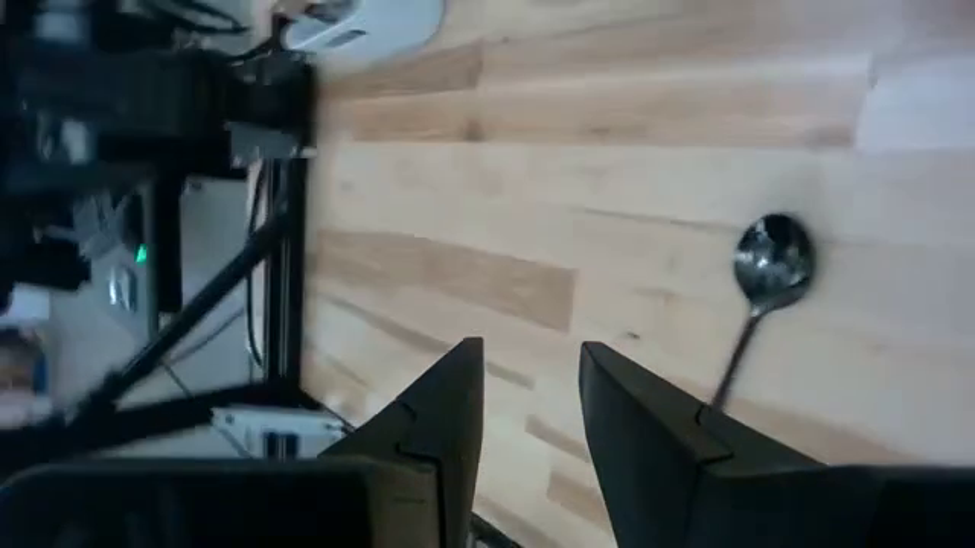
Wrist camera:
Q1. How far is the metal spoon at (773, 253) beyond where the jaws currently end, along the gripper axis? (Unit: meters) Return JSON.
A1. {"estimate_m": 0.140}

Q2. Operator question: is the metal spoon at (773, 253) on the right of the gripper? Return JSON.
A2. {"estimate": true}

